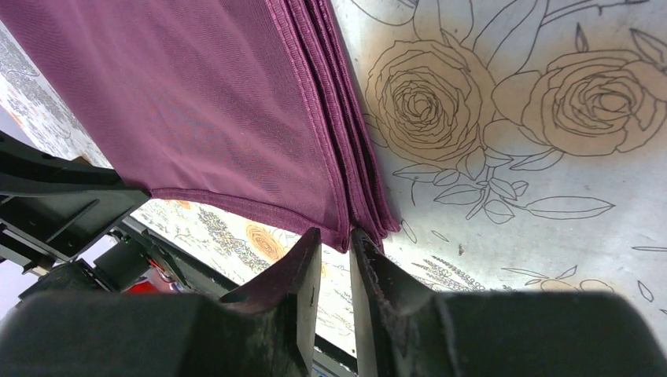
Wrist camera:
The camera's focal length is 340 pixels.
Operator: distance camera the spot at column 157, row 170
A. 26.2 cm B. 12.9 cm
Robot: A. 26.2 cm
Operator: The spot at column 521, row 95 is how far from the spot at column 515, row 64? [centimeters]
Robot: 0.8 cm
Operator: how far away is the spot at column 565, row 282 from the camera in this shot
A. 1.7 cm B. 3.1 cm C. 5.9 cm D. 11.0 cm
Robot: D. 11.0 cm
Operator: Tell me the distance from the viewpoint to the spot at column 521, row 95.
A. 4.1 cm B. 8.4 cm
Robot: B. 8.4 cm
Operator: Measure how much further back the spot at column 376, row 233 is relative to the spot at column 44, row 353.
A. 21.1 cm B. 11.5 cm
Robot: B. 11.5 cm
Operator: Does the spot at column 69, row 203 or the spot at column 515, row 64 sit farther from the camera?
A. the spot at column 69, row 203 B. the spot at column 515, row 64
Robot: A. the spot at column 69, row 203
